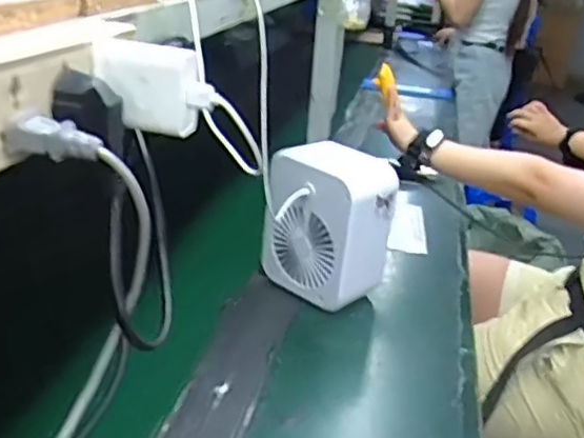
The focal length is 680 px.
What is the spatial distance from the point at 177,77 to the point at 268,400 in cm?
50.0

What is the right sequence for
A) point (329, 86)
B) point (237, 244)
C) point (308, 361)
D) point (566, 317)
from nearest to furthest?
1. point (308, 361)
2. point (237, 244)
3. point (566, 317)
4. point (329, 86)

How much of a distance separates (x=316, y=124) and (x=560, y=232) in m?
1.04

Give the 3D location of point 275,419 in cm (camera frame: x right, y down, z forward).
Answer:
(-1.9, 22.7, 77.6)

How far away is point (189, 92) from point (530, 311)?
1095mm

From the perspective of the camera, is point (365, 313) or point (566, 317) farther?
point (566, 317)

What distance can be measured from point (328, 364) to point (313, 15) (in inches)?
31.21

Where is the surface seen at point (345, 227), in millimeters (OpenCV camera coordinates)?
(74, 12, 944)

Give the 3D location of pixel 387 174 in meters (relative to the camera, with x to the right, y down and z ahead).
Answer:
(0.140, -0.065, 0.993)

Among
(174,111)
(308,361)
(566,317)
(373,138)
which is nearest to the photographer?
(174,111)

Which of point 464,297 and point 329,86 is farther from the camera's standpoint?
point 329,86

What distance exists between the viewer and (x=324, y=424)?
773 millimetres

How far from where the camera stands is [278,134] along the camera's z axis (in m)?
1.54

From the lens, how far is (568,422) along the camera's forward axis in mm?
1176

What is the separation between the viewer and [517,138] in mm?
1816

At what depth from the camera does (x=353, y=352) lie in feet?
3.00

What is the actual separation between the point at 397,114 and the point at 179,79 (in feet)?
2.79

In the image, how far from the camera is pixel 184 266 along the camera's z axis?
1.11 meters

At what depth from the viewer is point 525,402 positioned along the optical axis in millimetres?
1196

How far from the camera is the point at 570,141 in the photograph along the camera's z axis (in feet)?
5.67

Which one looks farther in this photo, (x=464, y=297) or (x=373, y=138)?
(x=373, y=138)

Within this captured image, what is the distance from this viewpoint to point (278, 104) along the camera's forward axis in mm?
1526

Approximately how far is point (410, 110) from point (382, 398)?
6.297ft
